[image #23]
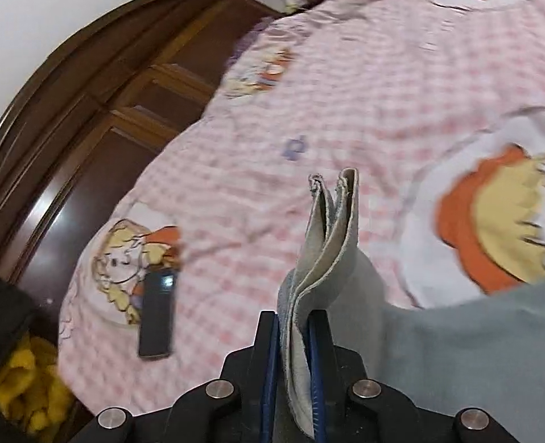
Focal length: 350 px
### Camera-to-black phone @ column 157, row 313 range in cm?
56.7cm

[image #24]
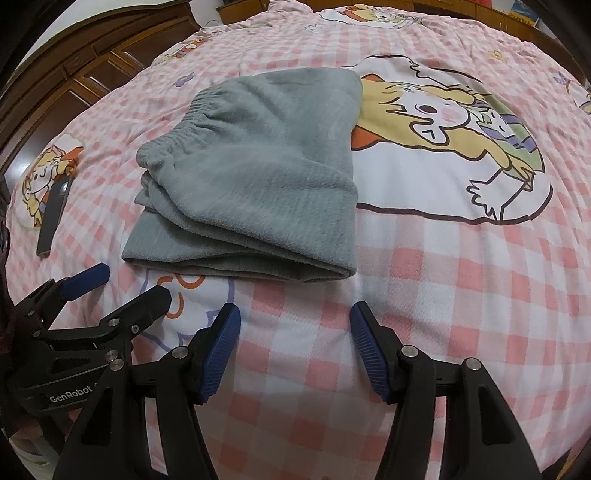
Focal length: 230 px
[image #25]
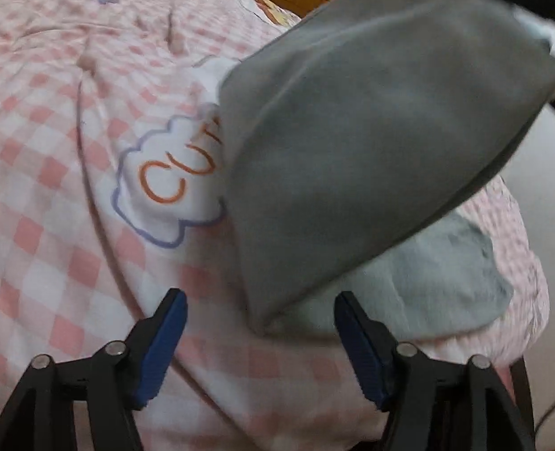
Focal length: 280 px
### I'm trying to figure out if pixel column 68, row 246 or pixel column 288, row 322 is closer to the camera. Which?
pixel column 68, row 246

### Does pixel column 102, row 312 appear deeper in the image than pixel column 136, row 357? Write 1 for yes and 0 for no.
1

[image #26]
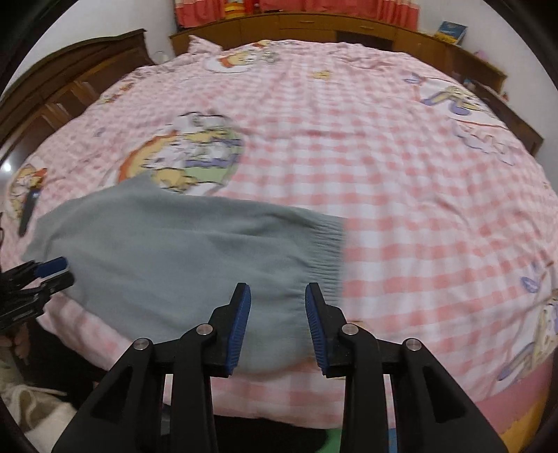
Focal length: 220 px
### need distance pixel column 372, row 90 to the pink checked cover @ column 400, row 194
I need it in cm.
34.8cm

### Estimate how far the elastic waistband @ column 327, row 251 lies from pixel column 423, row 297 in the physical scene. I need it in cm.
11.2cm

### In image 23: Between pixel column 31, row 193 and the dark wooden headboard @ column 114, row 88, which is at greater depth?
the dark wooden headboard @ column 114, row 88

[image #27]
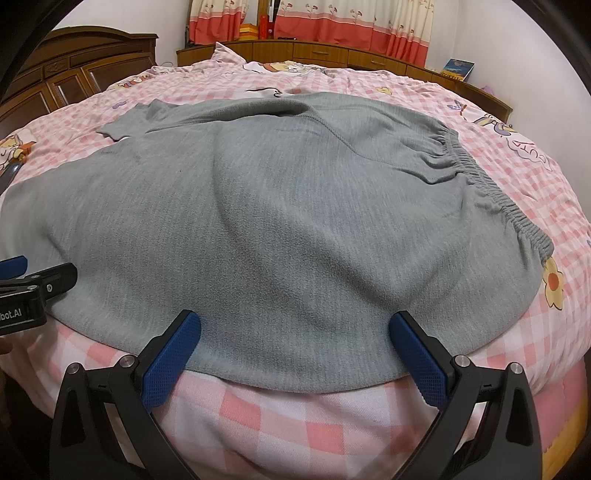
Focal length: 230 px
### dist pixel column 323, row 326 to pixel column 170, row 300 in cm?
7.3cm

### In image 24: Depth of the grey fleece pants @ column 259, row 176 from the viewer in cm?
11.2cm

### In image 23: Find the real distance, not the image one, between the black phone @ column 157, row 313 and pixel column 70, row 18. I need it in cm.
120.6cm

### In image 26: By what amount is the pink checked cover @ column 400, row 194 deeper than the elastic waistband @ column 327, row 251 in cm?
5.0cm

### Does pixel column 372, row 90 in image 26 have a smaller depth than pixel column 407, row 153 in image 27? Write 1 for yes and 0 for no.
0

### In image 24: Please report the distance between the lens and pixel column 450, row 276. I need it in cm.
9.7cm

